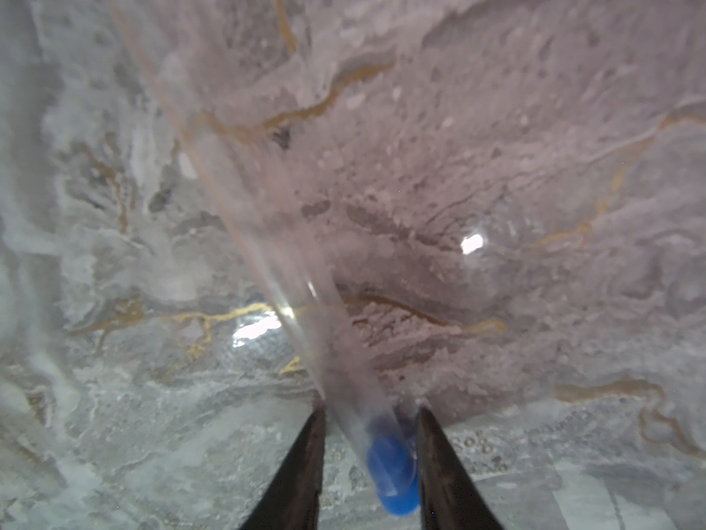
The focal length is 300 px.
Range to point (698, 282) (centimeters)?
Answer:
About 6.9 cm
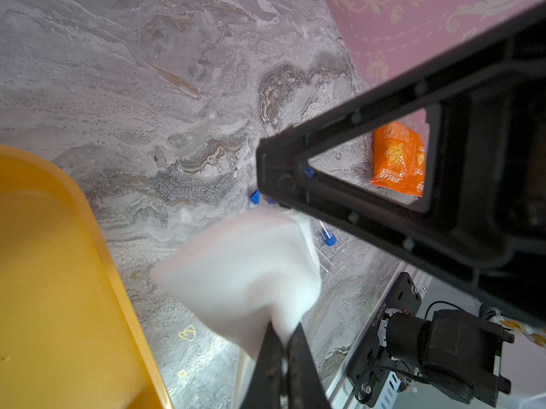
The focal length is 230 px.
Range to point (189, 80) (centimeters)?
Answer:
About 26.5 cm
